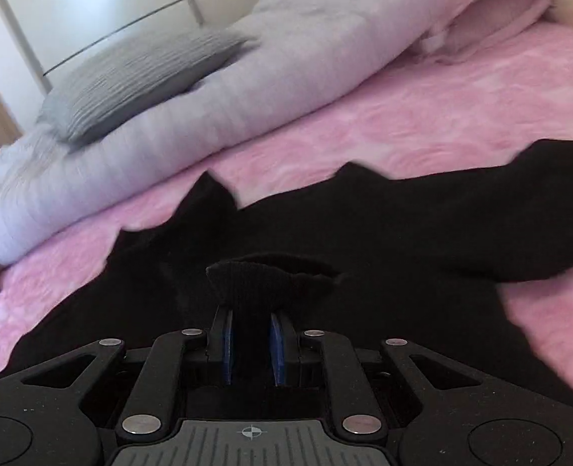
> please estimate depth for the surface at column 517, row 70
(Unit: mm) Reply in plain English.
The surface at column 517, row 70 sits 462 mm from the camera.
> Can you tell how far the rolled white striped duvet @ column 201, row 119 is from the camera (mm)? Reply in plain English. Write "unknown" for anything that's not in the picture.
The camera is separated from the rolled white striped duvet @ column 201, row 119 by 515 mm.
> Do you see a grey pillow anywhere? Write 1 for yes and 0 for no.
1
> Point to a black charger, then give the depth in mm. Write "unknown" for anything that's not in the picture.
unknown
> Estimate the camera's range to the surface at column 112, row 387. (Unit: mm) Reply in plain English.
The distance from the camera to the surface at column 112, row 387 is 70 mm.
